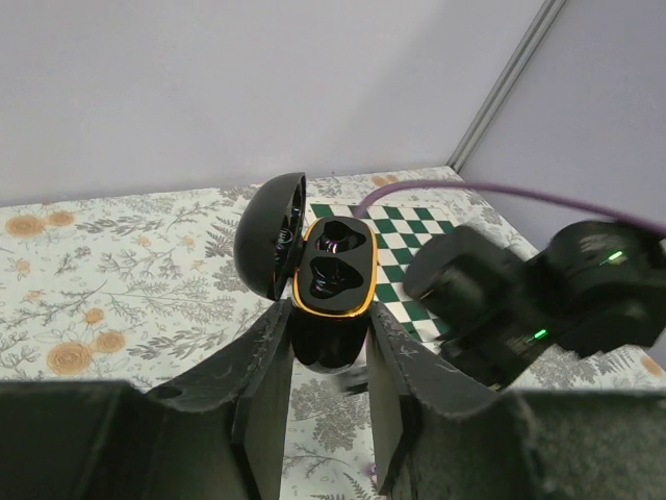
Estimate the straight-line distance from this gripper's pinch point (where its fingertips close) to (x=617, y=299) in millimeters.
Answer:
220

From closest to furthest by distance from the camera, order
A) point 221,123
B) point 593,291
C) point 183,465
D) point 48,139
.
point 183,465
point 593,291
point 48,139
point 221,123

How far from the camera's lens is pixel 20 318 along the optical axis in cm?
46.6

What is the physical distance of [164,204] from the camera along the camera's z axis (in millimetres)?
661

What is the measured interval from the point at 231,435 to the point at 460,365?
308 millimetres

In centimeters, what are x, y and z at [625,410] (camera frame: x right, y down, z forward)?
(2.2, 1.2, 3.3)

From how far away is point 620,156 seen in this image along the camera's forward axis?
0.81m

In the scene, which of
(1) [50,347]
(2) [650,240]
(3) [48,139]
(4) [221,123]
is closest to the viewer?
(2) [650,240]

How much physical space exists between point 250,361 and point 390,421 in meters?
0.03

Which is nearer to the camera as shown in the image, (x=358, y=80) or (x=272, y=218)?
(x=272, y=218)

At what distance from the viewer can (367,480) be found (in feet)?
1.53

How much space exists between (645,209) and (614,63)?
27.0cm

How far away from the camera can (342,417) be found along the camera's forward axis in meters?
0.51

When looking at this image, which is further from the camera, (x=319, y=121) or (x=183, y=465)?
(x=319, y=121)

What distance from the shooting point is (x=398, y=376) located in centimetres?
8.3

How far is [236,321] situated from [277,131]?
0.33 metres

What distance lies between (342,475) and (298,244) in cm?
41.1

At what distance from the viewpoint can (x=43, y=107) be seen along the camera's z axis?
51.0cm

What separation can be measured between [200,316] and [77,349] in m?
0.13

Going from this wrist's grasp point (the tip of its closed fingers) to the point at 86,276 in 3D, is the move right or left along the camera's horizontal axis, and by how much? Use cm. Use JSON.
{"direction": "left", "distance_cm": 29.1}

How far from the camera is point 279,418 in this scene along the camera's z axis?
0.376 feet

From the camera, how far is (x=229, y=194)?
28.59 inches

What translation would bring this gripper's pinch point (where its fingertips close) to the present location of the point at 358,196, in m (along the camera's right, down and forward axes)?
(0.050, -0.122, 0.702)

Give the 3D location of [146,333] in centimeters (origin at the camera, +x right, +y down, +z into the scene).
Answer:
(-21.1, 9.5, 50.3)

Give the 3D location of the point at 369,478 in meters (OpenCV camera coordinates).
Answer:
(0.039, 0.242, 0.470)

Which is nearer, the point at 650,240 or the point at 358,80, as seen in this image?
the point at 650,240

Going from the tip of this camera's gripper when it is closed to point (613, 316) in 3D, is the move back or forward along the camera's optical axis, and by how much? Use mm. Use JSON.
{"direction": "forward", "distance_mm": 124}
